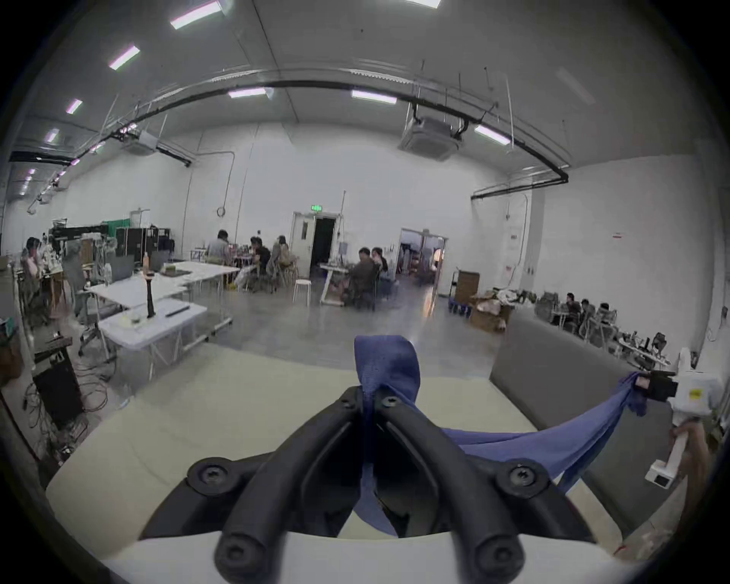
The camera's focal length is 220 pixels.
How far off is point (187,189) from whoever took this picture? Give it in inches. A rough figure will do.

About 220 inches.

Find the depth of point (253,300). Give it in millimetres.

About 3778 millimetres.

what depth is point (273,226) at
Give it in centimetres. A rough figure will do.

About 635 centimetres.

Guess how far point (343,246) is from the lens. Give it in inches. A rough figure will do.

About 262 inches.

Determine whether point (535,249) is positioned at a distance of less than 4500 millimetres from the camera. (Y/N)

N.

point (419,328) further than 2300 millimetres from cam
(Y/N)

Y.

